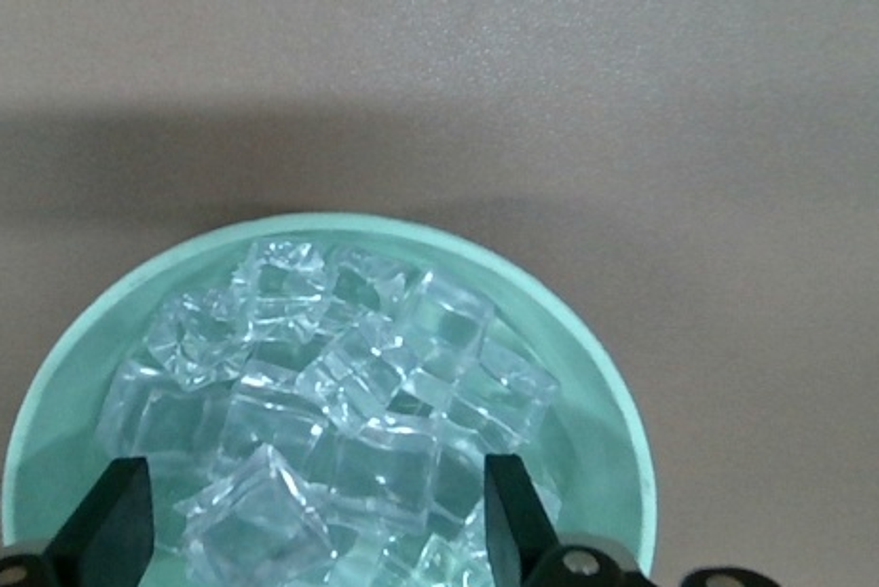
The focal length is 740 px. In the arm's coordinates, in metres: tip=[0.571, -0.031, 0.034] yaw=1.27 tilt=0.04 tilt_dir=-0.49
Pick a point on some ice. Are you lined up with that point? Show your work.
Ice: at (323, 451)
Where the gripper would land: (320, 448)
Gap right in the image ≈ 0.000 m
Gap up in the image ≈ -0.001 m
Image right, in the arm's axes = (cos(yaw), sin(yaw)) = (cos(1.27), sin(1.27)) = (0.296, 0.955)
Image up, in the arm's axes = (-sin(yaw), cos(yaw)) = (-0.955, 0.296)
Move = gap right × image right + gap up × image up = 0.000 × (0.296, 0.955) + (-0.001) × (-0.955, 0.296) = (0.001, 0.000) m
Goal = tip + move = (0.571, -0.031) + (0.001, 0.000) = (0.572, -0.031) m
Distance to move = √(0.001² + 0.000²) = 0.001 m
Lined up (within 0.02 m)? 0.001 < 0.02, so yes
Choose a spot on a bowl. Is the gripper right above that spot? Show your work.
Bowl: at (57, 403)
Where the gripper would land: (320, 448)
Gap right in the image ≈ -0.054 m
Gap up in the image ≈ 0.022 m
Image right, in the arm's axes = (cos(yaw), sin(yaw)) = (cos(1.27), sin(1.27)) = (0.296, 0.955)
Image up, in the arm's axes = (-sin(yaw), cos(yaw)) = (-0.955, 0.296)
Move = gap right × image right + gap up × image up = -0.054 × (0.296, 0.955) + 0.022 × (-0.955, 0.296) = (-0.037, -0.045) m
Goal = tip + move = (0.571, -0.031) + (-0.037, -0.045) = (0.534, -0.076) m
Distance to move = √((-0.037)² + (-0.045)²) = 0.058 m
Lined up (within 0.02 m)? 0.058 ≥ 0.02, so no
